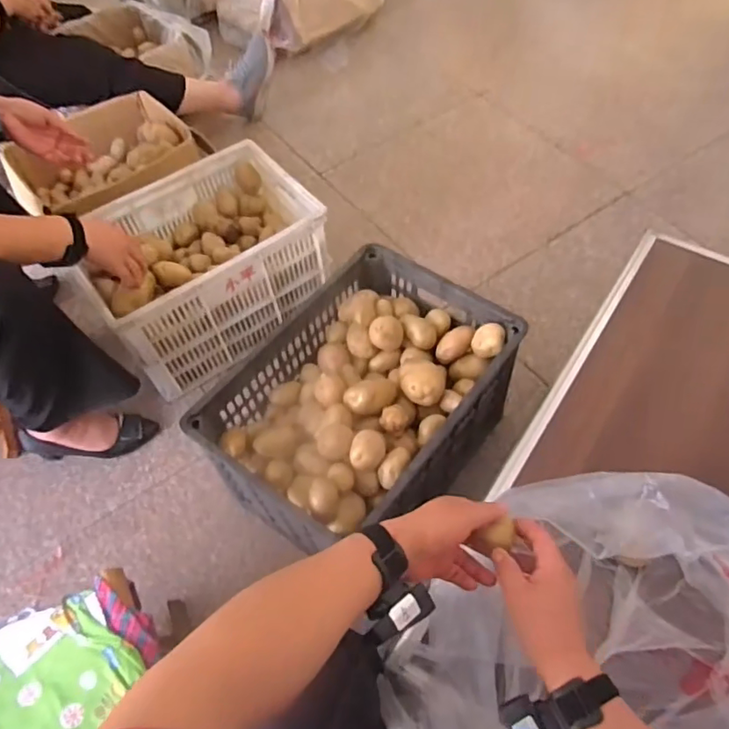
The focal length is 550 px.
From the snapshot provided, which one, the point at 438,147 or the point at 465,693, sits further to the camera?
the point at 438,147

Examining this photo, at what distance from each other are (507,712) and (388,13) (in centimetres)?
245.4

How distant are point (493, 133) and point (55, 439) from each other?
1426 millimetres

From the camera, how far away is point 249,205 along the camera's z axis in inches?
51.80

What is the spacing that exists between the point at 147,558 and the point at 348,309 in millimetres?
593

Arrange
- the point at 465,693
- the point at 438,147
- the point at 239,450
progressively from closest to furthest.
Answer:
the point at 465,693
the point at 239,450
the point at 438,147

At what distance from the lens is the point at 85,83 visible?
1519mm

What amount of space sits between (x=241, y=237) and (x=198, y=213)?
100 millimetres

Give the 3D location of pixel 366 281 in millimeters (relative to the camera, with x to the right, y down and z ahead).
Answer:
(7, -154, 1084)

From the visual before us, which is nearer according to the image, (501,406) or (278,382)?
(278,382)

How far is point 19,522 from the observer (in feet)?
3.54

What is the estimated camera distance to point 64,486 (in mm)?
1115

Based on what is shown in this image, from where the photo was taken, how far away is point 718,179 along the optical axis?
1621 mm

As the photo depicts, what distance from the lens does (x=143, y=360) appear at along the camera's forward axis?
3.603 feet

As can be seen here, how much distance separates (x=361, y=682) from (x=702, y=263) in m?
0.89

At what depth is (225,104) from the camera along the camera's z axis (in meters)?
1.73

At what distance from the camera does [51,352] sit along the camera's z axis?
35.99 inches

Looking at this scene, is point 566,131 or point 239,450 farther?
point 566,131

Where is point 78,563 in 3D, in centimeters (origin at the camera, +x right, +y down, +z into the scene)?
(-52.7, 37.1, 101.9)

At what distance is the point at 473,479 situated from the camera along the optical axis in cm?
108.4

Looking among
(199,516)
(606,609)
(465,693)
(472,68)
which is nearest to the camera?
(465,693)

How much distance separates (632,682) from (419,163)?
1415 millimetres

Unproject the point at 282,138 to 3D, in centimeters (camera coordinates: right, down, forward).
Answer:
(-24.0, -66.7, 175.6)
